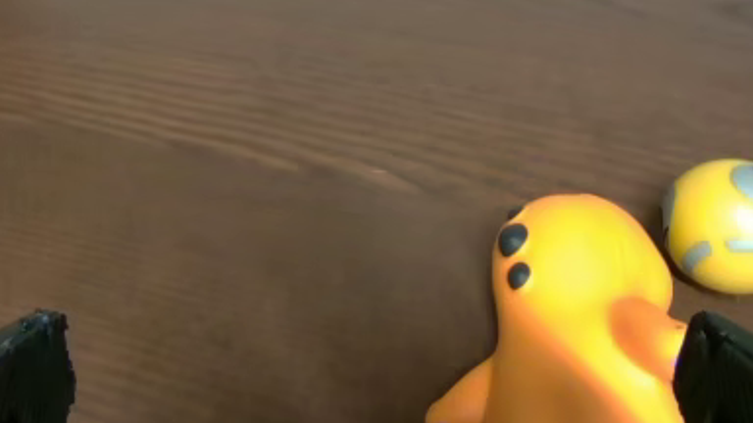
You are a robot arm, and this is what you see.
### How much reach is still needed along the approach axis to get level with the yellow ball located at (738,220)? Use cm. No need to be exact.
14 centimeters

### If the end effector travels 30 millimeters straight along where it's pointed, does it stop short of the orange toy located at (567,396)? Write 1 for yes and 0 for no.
1

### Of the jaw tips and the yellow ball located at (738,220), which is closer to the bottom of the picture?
The jaw tips

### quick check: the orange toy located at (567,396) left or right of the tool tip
Right

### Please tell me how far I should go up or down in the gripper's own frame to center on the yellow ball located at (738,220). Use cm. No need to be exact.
Down 7 centimeters

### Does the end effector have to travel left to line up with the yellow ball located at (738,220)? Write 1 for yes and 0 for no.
0

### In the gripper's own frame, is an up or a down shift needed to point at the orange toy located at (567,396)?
Down

